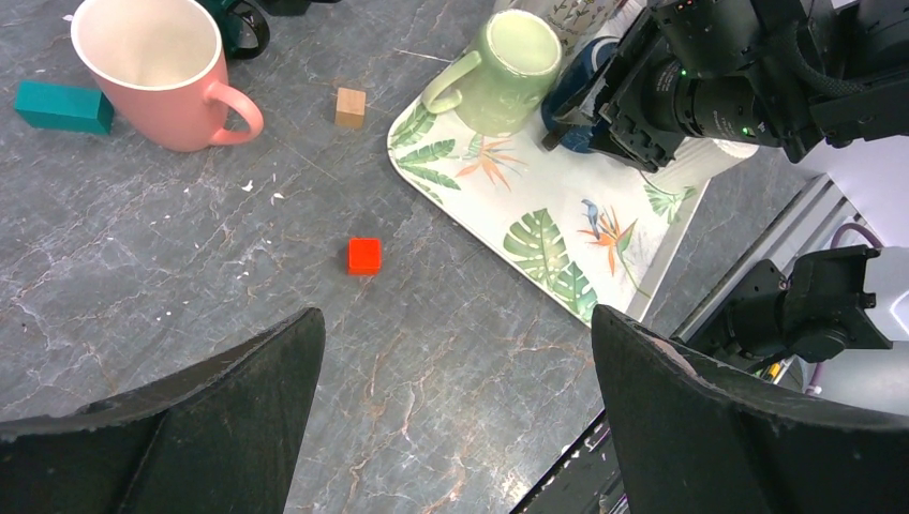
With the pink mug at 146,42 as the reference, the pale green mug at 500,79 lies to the right in the picture.
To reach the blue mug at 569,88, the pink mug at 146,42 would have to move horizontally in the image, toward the right.
